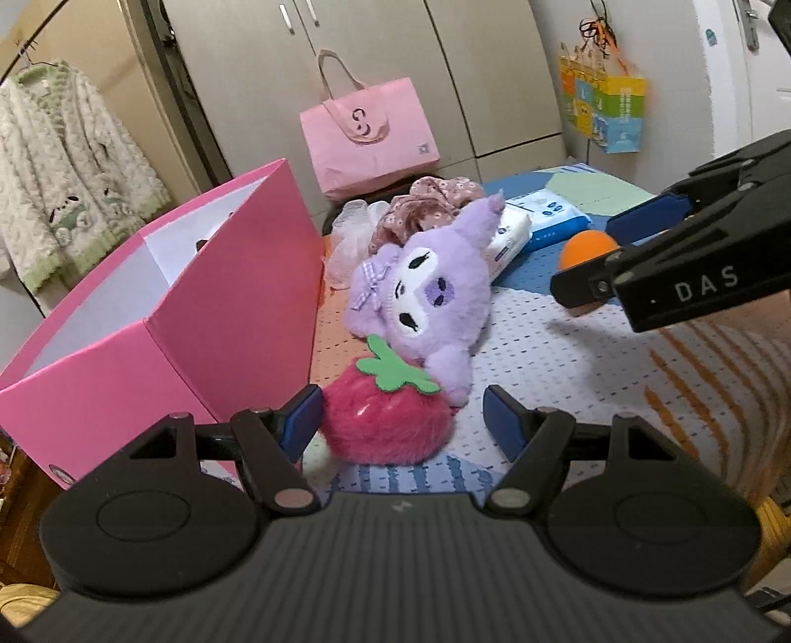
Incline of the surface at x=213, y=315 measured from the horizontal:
90 degrees
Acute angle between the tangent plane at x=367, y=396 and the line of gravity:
55 degrees
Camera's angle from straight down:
56 degrees
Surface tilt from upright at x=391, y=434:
15 degrees
